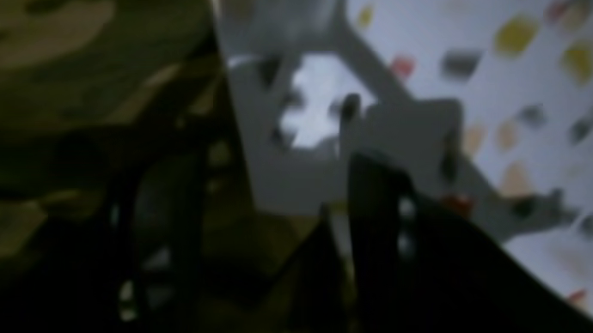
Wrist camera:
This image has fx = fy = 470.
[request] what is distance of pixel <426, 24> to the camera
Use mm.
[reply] 137 millimetres.
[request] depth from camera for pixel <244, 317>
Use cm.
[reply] That's 12.7 centimetres.
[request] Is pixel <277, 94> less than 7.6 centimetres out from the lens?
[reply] No
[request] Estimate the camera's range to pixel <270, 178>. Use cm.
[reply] Approximately 12.6 centimetres.
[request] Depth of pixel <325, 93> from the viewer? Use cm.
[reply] 12.9 centimetres or so.
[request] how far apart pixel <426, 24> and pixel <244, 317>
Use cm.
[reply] That's roughly 9.6 centimetres.
